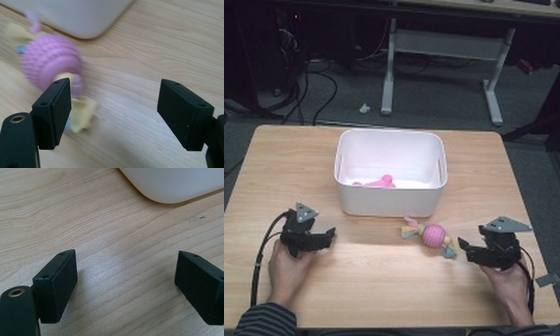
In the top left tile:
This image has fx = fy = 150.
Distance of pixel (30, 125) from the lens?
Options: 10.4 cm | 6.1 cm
6.1 cm
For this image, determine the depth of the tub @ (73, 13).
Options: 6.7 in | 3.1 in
6.7 in
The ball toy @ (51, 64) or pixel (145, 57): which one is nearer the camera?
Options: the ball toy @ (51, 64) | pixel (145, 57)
the ball toy @ (51, 64)
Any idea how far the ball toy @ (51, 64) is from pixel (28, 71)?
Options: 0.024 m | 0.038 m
0.024 m
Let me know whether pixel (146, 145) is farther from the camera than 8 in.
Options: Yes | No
No
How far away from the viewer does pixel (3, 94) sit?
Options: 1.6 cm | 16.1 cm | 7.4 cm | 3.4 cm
16.1 cm
